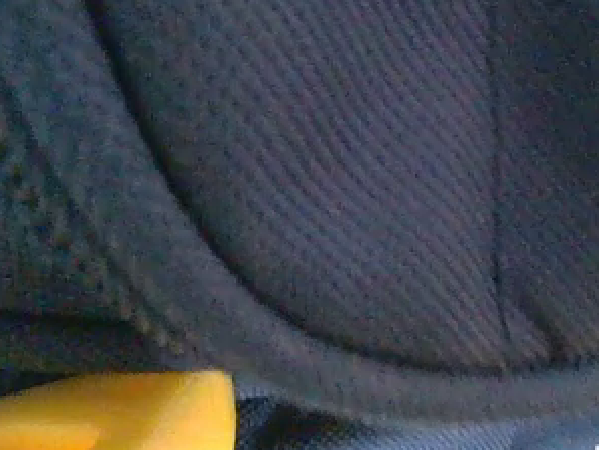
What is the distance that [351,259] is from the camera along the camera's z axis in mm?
61

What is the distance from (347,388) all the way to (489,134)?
23mm

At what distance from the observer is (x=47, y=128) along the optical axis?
53 mm

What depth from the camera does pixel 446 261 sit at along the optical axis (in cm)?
6.4

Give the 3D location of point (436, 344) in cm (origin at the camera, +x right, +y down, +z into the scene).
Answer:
(1.2, 1.0, 6.6)

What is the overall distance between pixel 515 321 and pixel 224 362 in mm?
25

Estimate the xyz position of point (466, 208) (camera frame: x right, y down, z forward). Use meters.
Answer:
(0.014, -0.001, 0.064)

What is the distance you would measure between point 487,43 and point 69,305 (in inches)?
1.67

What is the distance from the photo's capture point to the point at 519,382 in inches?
2.67

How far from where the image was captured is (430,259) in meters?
0.063

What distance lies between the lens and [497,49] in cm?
6.0

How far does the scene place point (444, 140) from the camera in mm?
61

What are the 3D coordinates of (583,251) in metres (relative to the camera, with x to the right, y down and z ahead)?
(0.024, 0.002, 0.066)

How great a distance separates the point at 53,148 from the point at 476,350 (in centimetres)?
3.7

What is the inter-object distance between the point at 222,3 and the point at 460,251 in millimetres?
28

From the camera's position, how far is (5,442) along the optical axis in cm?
7.7

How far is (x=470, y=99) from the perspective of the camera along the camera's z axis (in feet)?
0.200
